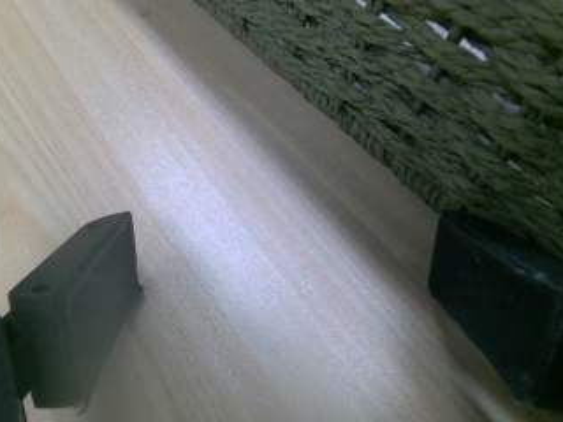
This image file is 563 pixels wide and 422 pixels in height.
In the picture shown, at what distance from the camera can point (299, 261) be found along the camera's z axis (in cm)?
10.6

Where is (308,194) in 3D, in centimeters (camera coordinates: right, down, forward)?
(0.8, -0.5, 11.6)

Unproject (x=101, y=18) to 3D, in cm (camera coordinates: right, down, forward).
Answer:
(-7.5, -8.1, 15.3)

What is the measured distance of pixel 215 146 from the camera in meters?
0.123

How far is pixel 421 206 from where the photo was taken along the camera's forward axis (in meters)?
0.116

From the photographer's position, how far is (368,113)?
0.375 feet

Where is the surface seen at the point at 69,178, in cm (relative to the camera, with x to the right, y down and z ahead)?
(-6.7, -1.0, 11.4)

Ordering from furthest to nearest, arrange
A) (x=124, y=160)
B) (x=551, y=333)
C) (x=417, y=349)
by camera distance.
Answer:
(x=124, y=160) > (x=417, y=349) > (x=551, y=333)

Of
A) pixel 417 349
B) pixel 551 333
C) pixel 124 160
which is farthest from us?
pixel 124 160

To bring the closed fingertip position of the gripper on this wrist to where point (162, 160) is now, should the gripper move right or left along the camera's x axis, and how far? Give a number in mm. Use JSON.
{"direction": "left", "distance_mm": 37}

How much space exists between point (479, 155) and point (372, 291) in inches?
1.64

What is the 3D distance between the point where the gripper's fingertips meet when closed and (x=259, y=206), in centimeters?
1.0

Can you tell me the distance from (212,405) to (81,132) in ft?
0.312

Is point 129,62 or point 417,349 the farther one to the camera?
point 129,62

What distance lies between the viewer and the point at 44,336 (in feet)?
0.188

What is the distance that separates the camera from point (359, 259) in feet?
0.350

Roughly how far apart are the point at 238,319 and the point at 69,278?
4.6 cm

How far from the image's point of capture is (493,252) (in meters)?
0.075

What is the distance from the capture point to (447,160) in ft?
0.331

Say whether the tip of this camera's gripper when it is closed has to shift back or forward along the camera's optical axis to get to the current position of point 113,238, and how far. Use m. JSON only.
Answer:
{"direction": "back", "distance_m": 0.036}

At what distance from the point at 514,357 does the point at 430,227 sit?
0.047 m

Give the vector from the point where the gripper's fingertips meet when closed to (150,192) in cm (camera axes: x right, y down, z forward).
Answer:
(-3.9, -1.2, 0.1)

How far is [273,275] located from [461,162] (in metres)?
0.055

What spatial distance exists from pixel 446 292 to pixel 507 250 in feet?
0.077

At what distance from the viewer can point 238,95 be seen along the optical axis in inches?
5.28

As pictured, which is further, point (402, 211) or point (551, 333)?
point (402, 211)
